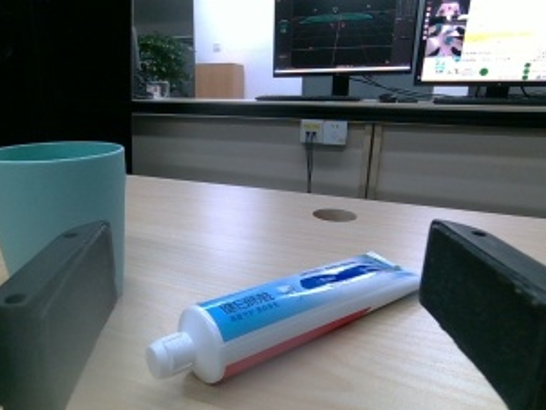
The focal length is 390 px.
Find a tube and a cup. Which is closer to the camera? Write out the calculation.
Tube: at (239, 329), depth ≈ 18.3 cm
Cup: at (53, 185), depth ≈ 21.1 cm
Depths: 18.3 < 21.1
Closer to the camera: tube
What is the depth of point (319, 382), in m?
0.192
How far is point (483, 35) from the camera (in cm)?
142.9
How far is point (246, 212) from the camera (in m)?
0.458
